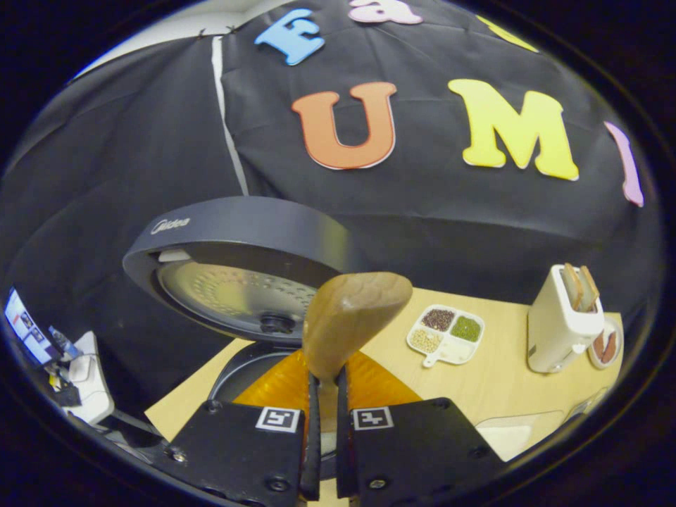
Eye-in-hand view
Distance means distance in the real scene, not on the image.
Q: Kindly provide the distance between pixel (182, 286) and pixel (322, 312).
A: 15.7cm
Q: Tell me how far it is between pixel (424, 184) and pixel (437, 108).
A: 24.7cm
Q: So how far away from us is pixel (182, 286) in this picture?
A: 16.6cm
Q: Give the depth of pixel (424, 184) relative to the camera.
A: 54.2cm
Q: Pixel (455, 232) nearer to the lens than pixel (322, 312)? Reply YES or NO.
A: NO
